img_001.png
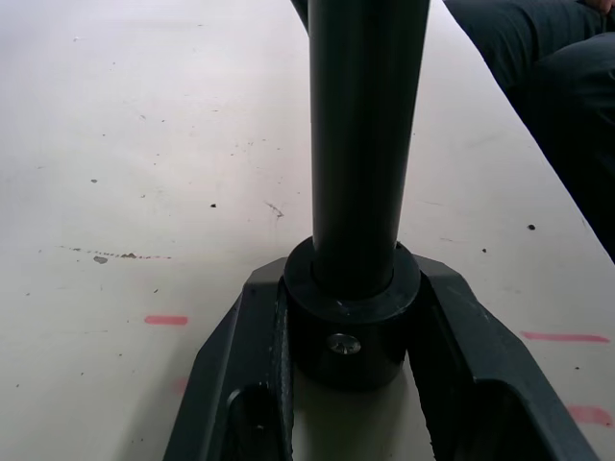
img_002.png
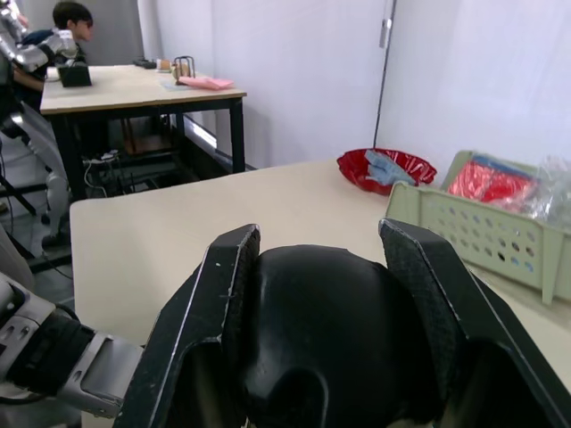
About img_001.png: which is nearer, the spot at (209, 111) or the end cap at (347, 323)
the end cap at (347, 323)
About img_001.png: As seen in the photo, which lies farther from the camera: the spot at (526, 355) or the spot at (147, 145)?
the spot at (147, 145)
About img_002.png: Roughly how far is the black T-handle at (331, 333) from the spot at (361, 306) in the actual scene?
about 0.4 inches
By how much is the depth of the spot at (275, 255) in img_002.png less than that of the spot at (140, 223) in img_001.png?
1.7 inches
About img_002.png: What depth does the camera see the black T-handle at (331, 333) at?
about 2.6 inches
